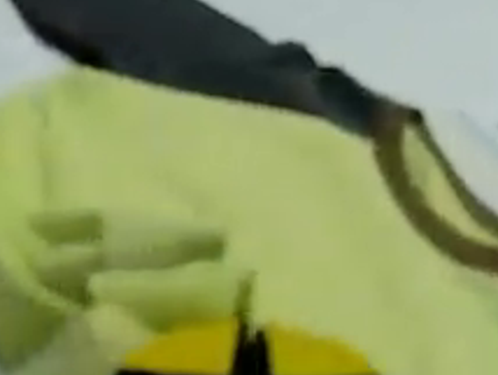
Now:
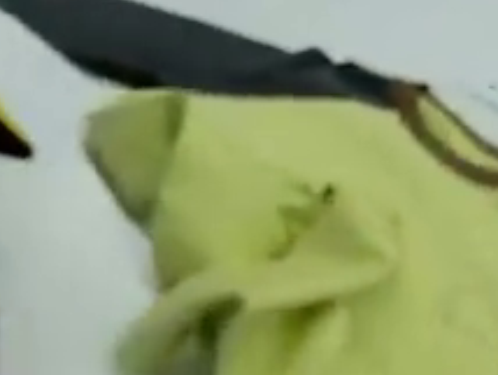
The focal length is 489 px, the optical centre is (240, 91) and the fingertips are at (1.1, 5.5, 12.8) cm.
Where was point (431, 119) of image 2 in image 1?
[413, 159]
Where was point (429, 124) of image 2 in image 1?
[408, 164]
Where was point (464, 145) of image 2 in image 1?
[443, 199]
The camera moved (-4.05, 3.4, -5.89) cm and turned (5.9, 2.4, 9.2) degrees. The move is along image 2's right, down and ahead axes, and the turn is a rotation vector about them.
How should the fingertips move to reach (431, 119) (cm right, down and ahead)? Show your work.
Match in image 1: (413, 159)
Lens distortion: large, but it has little effect on this depth
Without the rotation = (413, 159) rotated by (-5.9, -2.4, -9.2) degrees = (406, 182)
Shift in y = 182 − 119 = 63 px
Pixels from centre = 182 − 91 = 91 px
Depth = (focal length × move down − pixels from centre × move ahead) / shift = (489 × 3.4 − 91 × (-5.89)) / 63 = (1662.6 − (-535.99)) / 63 = 2198.59 / 63 = 34.9 cm
Right of the camera ≈ 14.4 cm
Down from the camera ≈ 2.1 cm
From the fingertips = (right, down, depth) − fingertips = (14.4, 2.1, 34.9) − (1.1, 5.5, 12.8) = (13.3, -3.4, 22.1) cm
Between the fingers? no
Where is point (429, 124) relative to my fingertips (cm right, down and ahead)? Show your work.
Match in image 1: (408, 164)
Lens distortion: large, but it has little effect on this depth
Without the rotation = (408, 164) rotated by (-5.9, -2.4, -9.2) degrees = (402, 188)
Shift in y = 188 − 124 = 64 px
Pixels from centre = 188 − 91 = 97 px
Depth = (focal length × move down − pixels from centre × move ahead) / shift = (489 × 3.4 − 97 × (-5.89)) / 64 = (1662.6 − (-571.33)) / 64 = 2233.93 / 64 = 34.9 cm
Right of the camera ≈ 14.2 cm
Down from the camera ≈ 2.5 cm
From the fingertips = (right, down, depth) − fingertips = (14.2, 2.5, 34.9) − (1.1, 5.5, 12.8) = (13.1, -3.0, 22.1) cm
Between the fingers? no
